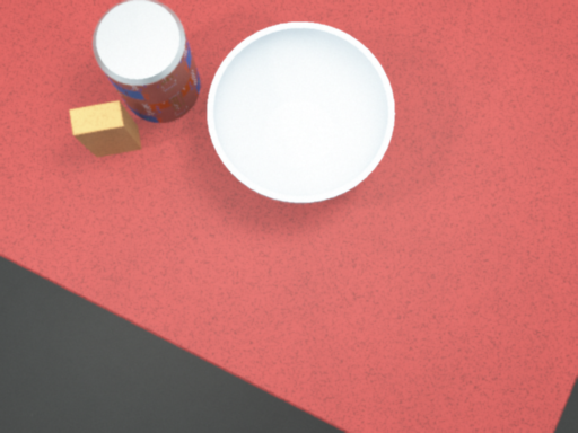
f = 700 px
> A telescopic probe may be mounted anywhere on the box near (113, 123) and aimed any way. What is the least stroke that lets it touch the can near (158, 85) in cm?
0.7 cm.
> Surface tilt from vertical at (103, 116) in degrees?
90°.
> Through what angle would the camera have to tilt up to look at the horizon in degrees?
81°.
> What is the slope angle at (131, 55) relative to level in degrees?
0°.
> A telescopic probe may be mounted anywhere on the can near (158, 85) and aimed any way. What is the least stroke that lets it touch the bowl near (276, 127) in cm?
2.3 cm.
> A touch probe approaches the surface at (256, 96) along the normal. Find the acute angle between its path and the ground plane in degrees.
44°.
